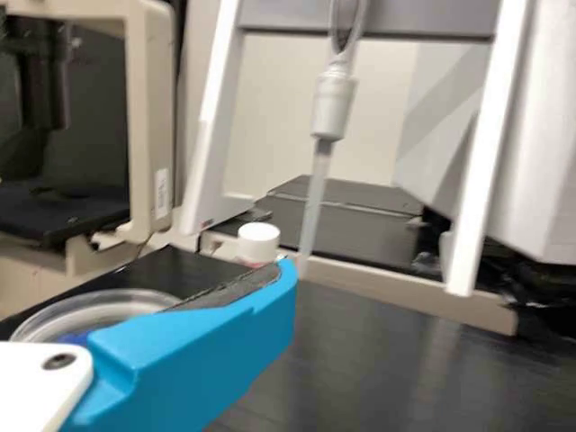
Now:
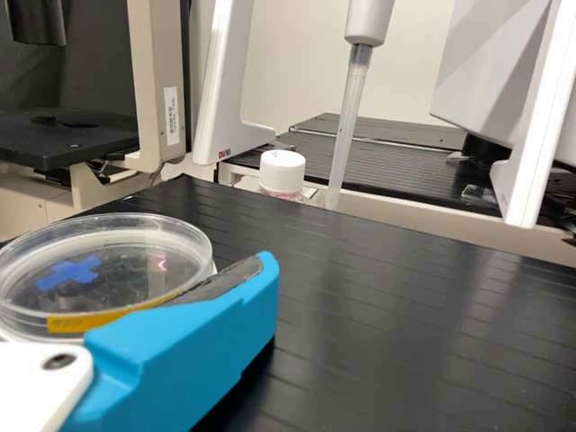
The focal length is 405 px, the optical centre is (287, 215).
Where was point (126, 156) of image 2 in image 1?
[118, 228]
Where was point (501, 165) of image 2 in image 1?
[446, 237]
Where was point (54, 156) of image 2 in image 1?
[55, 231]
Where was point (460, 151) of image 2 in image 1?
[419, 217]
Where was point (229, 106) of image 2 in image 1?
[213, 183]
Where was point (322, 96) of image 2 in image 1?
[300, 158]
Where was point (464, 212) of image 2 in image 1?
[415, 278]
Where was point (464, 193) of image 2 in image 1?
[416, 262]
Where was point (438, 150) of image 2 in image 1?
[400, 215]
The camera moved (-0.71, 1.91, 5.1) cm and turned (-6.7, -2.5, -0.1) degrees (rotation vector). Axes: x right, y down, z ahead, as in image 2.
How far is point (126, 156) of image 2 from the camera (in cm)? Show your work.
Same point in image 1: (118, 228)
Lens distortion: small
With the camera's turn undone = (118, 228) rotated by (6.7, 2.5, 0.1) degrees = (138, 180)
Parallax in y = 180 − 156 = 24 px
Pixels from centre = 180 − 215 = -35 px
Depth = (focal length × move down − pixels from centre × move ahead) / parallax = (405 × 1.91 − (-35) × 5.1) / 24 = (773.55 − (-178.5)) / 24 = 952.05 / 24 = 39.7 cm
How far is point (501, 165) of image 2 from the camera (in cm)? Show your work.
Same point in image 1: (446, 237)
Lens distortion: small
With the camera's turn undone = (446, 237) rotated by (6.7, 2.5, 0.1) degrees = (467, 190)
Parallax in x = 467 − 501 = -34 px
Pixels from centre = 467 − 287 = 180 px
Depth = (focal length × move right − pixels from centre × move ahead) / parallax = (405 × (-0.71) − 180 × 5.1) / (-34) = (-287.55 − 918) / (-34) = -1205.55 / (-34) = 35.5 cm
